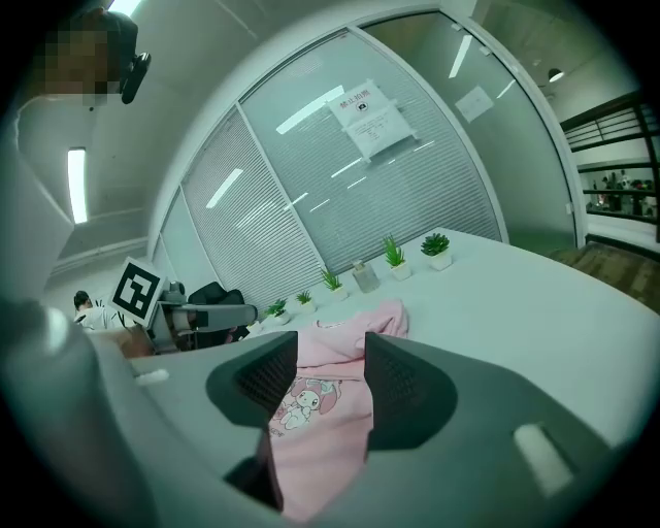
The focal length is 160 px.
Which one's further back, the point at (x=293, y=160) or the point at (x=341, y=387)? the point at (x=293, y=160)
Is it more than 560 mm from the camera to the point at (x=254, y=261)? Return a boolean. true
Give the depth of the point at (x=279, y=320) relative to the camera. 568 mm
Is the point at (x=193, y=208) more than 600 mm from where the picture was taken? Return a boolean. true
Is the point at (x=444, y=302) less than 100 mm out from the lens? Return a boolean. false
